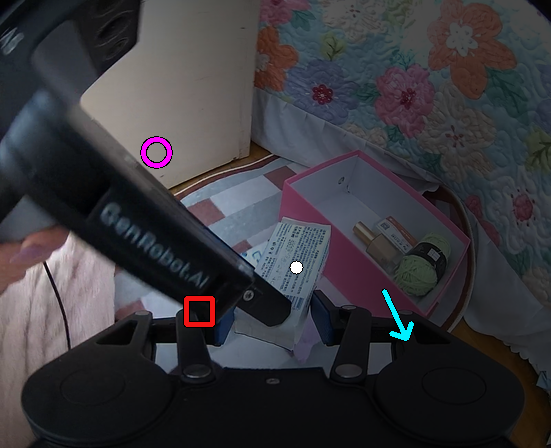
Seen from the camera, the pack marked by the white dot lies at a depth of 14.2 centimetres.
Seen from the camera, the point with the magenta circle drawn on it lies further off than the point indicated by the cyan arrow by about 36.0 centimetres.
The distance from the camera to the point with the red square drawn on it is 6.6 centimetres.
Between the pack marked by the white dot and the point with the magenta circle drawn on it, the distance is 41.1 centimetres.
